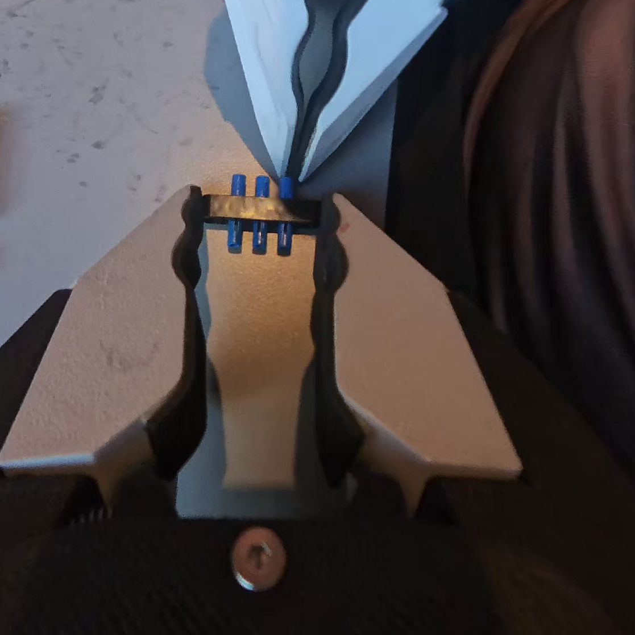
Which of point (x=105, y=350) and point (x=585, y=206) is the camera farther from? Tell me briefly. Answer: Measured from the camera, the farther of point (x=105, y=350) and point (x=585, y=206) is point (x=585, y=206).
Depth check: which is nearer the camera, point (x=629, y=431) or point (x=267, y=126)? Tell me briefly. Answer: Of point (x=629, y=431) and point (x=267, y=126), the shallower in depth is point (x=267, y=126).
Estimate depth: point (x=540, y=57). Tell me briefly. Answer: The estimated depth of point (x=540, y=57) from the camera is 20.5 centimeters.
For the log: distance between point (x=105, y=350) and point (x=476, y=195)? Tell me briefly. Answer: In the real scene, point (x=105, y=350) and point (x=476, y=195) are separated by 20.9 centimeters, point to point.
